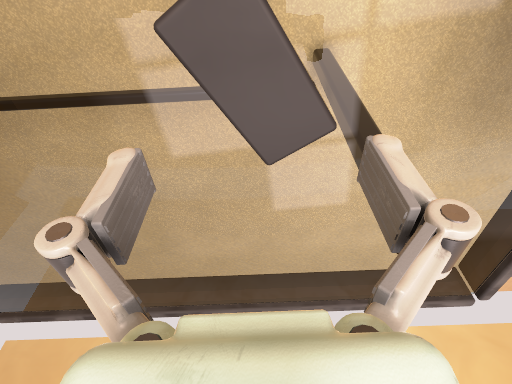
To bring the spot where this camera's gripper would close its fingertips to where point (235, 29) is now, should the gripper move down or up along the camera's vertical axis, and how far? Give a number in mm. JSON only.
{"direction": "up", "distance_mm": 76}

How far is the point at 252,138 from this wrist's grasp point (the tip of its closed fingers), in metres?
0.079

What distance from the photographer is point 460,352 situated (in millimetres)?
2031

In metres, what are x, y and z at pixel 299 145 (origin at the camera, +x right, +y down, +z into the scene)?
(0.032, -0.034, 0.215)

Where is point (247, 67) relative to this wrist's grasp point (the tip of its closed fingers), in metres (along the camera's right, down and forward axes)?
(-0.004, -0.061, 0.042)

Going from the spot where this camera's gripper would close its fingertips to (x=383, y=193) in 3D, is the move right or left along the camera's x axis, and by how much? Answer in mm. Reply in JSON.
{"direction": "right", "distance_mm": 49}

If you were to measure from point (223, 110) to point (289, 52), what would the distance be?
0.055 meters

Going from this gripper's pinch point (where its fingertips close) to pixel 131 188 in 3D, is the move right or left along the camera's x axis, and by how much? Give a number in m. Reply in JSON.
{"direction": "left", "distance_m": 0.049}

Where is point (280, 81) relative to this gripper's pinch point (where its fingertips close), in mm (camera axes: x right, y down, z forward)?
(16, -55, 48)

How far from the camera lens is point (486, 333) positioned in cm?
211.3

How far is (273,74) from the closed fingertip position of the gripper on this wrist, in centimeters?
7.4

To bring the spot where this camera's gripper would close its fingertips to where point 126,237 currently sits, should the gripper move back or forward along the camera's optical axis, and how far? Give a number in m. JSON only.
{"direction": "back", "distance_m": 0.024}

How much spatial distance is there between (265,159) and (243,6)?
0.329 feet

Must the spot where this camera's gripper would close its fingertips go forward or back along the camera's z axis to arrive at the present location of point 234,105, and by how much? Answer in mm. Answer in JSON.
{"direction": "forward", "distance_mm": 58}

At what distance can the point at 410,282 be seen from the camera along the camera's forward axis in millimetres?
75

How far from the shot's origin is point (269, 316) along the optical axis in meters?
0.062

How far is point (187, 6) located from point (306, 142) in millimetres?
111

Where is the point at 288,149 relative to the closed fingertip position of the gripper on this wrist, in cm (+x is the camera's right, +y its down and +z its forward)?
(2.5, -1.8, 8.2)

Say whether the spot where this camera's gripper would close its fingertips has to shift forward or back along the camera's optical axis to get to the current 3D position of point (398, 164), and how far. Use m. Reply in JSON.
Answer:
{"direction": "back", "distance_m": 0.027}

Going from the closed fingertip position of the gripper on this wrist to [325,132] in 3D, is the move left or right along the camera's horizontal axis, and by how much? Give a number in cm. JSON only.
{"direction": "right", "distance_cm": 5.0}
